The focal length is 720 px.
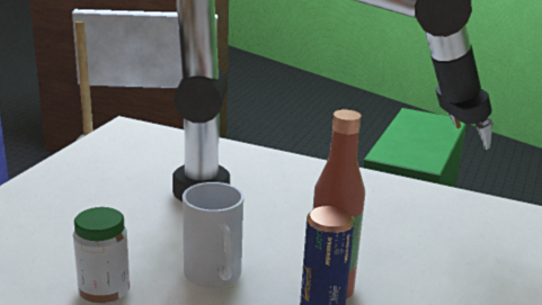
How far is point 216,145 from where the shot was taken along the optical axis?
1.068 m

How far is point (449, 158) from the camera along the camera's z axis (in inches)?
93.22

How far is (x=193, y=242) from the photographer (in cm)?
86.9

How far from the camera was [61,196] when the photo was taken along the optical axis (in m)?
1.083

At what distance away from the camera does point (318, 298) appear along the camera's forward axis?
80.9 centimetres

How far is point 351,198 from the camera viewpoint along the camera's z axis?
2.685ft

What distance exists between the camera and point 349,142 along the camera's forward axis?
80.4 centimetres

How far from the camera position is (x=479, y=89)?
3.227 ft
